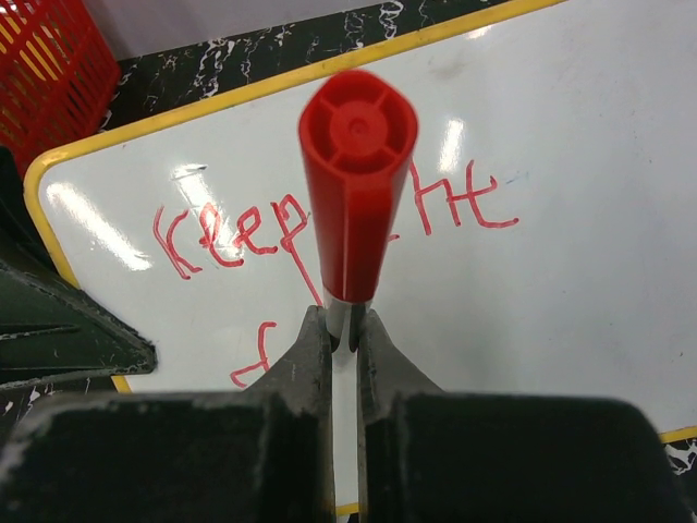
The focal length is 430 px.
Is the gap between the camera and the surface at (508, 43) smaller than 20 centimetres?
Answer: Yes.
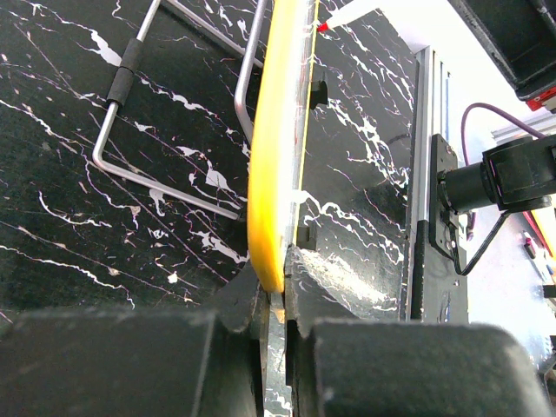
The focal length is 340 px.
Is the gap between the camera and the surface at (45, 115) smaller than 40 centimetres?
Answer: Yes.
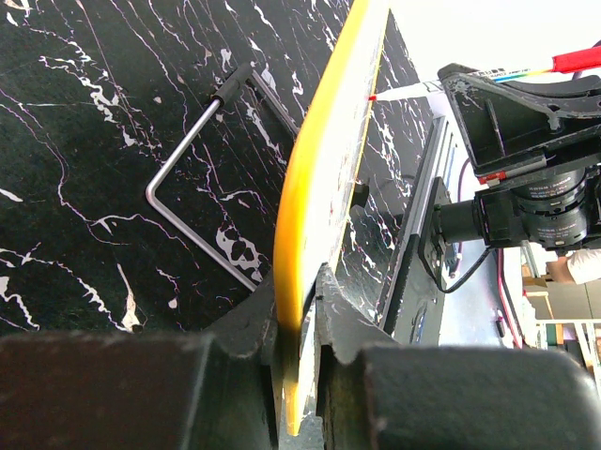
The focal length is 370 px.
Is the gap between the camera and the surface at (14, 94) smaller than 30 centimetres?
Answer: Yes.
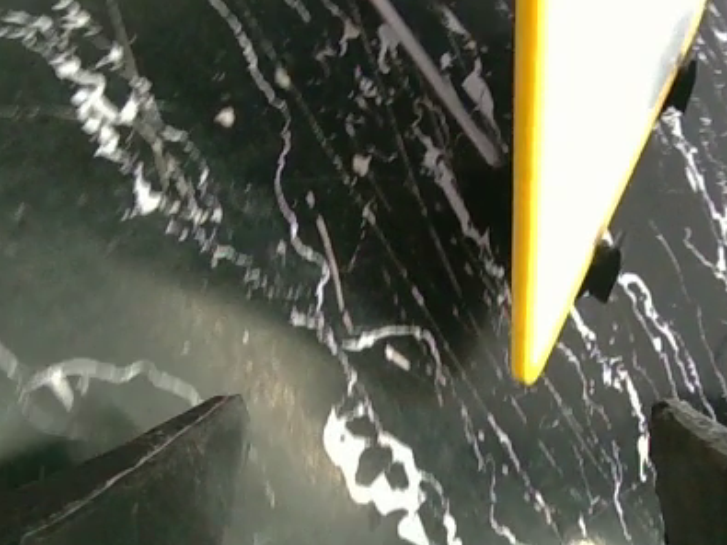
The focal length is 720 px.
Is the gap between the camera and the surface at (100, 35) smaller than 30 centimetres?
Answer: Yes.
